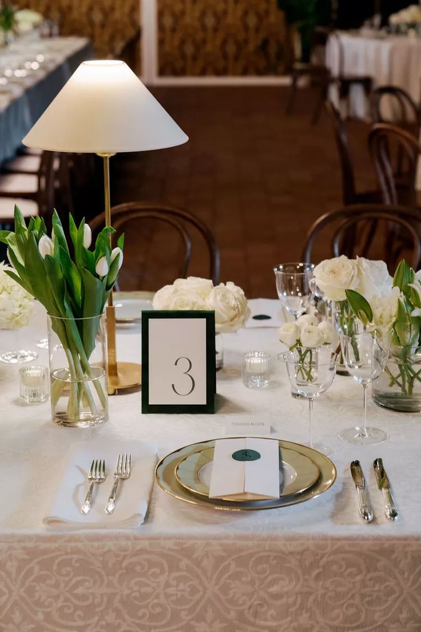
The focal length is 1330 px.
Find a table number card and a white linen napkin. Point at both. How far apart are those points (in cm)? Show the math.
Table number card: pixel (177, 360), depth: about 256.2 cm
White linen napkin: pixel (126, 490), depth: about 226.6 cm
Difference in the image plane: about 22.5 cm
Depth difference = 256.2 - 226.6 = 29.6 cm
Straight-line distance = sqrt(difference in the image plane^2 + depth difference^2) = sqrt(22.5^2 + 29.6^2) = 37.2 cm
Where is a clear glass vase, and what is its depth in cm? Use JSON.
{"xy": [78, 370], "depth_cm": 249.4}
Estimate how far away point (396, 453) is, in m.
2.411
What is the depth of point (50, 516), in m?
2.167
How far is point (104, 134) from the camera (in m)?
2.557
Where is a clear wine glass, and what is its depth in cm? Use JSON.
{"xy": [365, 371], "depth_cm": 246.2}
